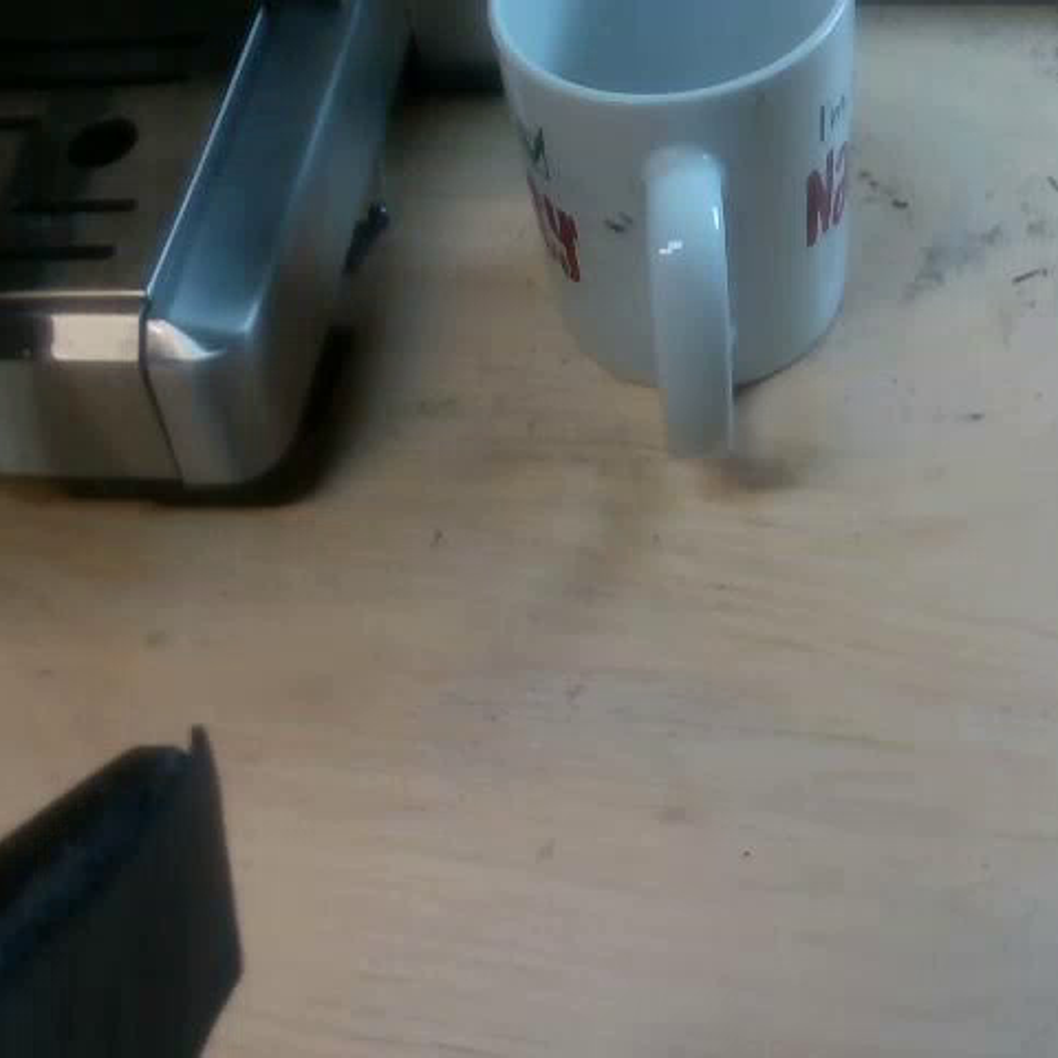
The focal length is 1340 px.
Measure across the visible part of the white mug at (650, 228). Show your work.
Actual size: about 7.6 cm
Opposite edges: (541, 228), (847, 228)
Apparent size = 847 - 541 = 306 px
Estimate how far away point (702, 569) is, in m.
0.328
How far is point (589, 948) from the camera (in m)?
0.280
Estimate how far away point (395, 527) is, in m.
0.344
